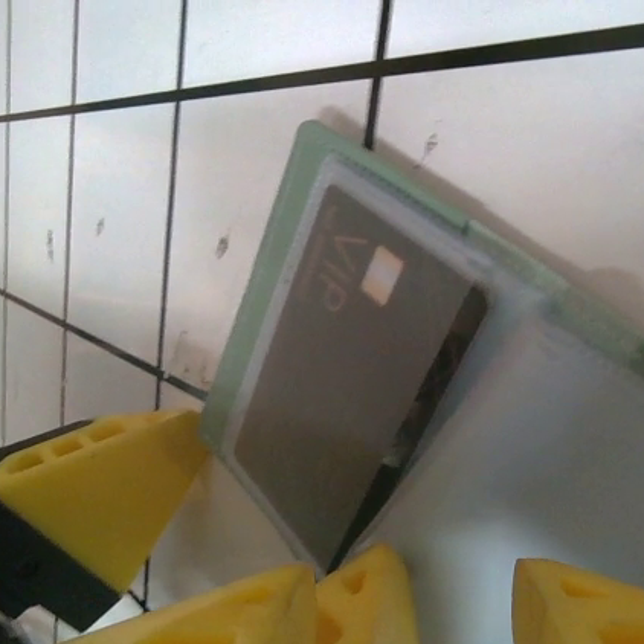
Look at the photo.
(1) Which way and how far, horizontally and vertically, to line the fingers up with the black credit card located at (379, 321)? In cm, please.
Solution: Left: 0.7 cm / up: 2.2 cm.
